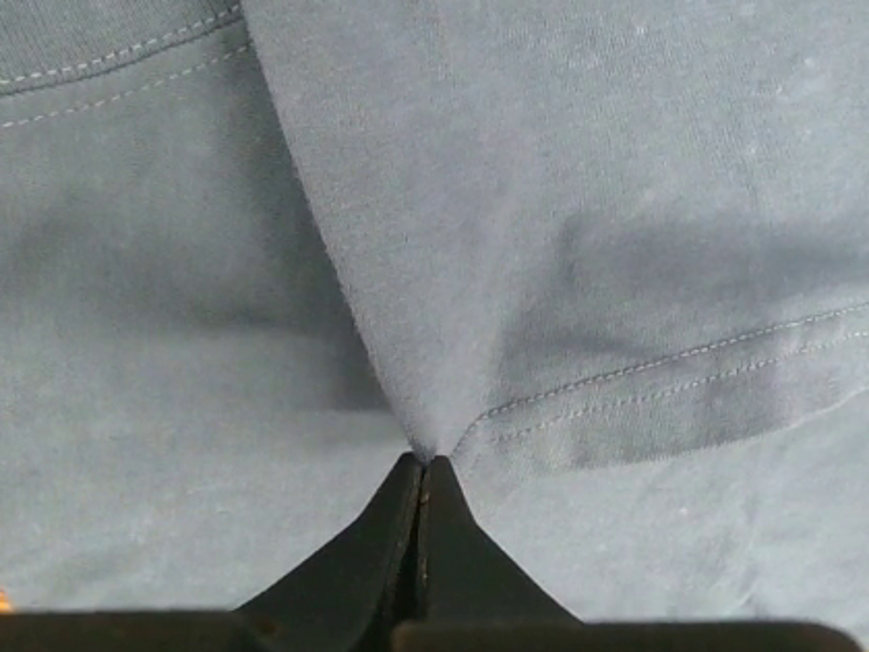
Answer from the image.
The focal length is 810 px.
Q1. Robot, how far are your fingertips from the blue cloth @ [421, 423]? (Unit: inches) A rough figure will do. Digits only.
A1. 1

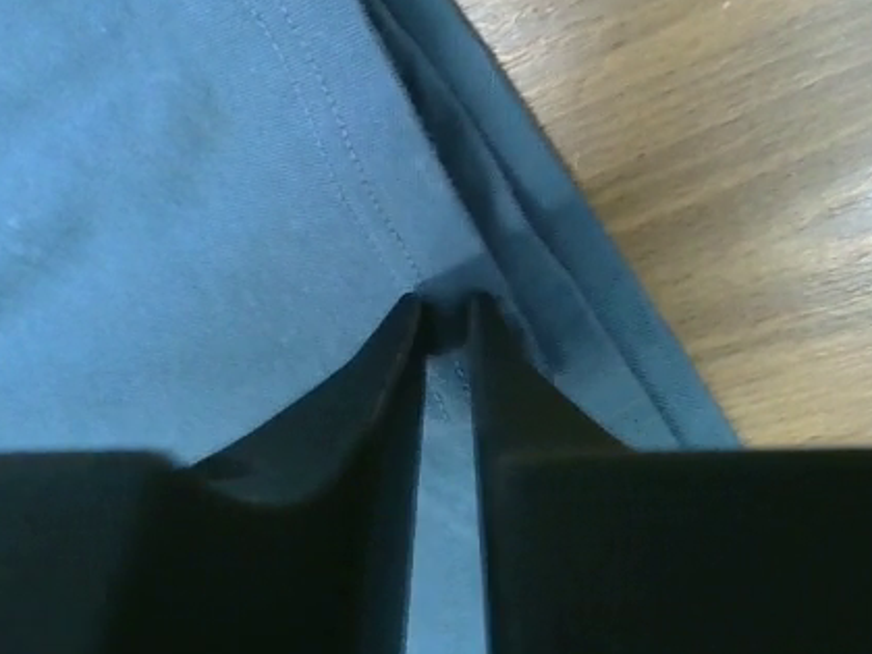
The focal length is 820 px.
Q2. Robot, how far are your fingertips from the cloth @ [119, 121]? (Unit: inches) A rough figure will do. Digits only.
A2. 3

